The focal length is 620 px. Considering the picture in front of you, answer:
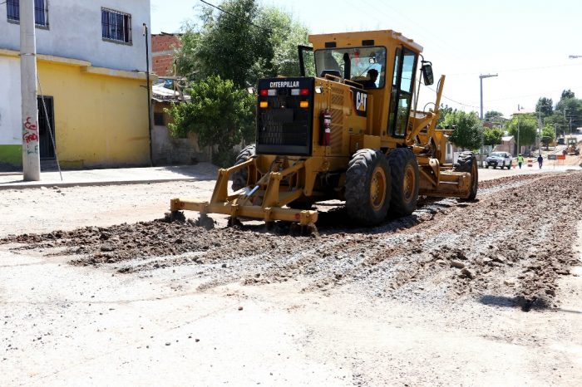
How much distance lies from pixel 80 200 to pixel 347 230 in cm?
703

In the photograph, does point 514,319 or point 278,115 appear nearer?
point 514,319

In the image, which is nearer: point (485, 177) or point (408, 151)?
point (408, 151)

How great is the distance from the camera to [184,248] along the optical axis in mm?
8023

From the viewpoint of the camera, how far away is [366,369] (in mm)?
4352

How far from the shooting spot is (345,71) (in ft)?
38.9

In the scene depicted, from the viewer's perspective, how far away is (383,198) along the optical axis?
10.8 metres

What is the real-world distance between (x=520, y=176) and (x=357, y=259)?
21.9 meters

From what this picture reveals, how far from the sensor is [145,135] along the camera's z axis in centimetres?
2484

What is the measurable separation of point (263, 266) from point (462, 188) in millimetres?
8194

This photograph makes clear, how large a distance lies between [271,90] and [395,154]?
263 centimetres

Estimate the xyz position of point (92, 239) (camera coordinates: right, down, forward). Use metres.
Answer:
(-2.77, 0.65, 8.70)

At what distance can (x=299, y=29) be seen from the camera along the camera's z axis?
29.2m

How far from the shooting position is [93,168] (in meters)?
22.8

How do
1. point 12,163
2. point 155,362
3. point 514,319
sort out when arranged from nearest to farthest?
point 155,362
point 514,319
point 12,163

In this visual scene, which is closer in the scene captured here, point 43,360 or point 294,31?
point 43,360

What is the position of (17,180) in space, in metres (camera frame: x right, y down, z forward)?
(-7.22, -0.34, 16.44)

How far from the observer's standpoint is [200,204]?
1006 cm

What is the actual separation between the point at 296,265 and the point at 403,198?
4.67m

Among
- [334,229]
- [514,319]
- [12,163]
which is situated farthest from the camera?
[12,163]

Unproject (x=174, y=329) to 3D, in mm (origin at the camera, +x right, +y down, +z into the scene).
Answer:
(-953, 1109, 5074)

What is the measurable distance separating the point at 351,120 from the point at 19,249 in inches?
237

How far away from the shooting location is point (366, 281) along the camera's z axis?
6.64 meters
